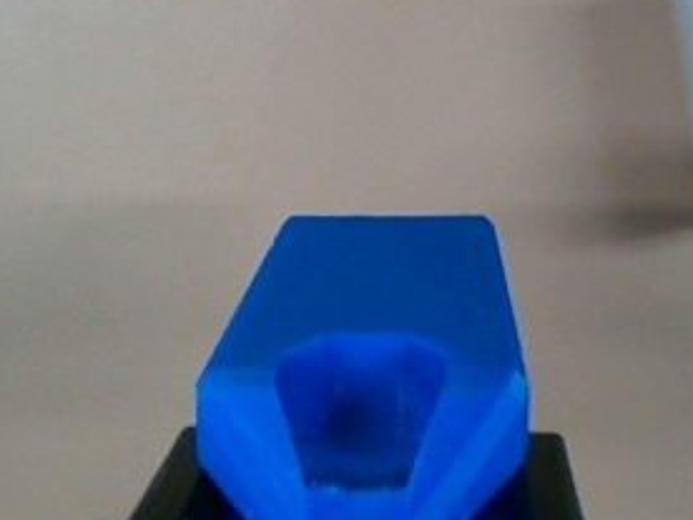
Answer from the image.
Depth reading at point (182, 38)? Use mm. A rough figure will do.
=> 348 millimeters
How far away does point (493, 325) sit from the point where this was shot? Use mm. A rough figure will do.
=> 156 millimeters
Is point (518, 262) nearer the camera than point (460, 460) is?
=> No
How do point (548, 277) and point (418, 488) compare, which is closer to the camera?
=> Point (418, 488)
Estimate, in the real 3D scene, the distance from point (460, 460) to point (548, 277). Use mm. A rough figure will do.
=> 236 millimeters
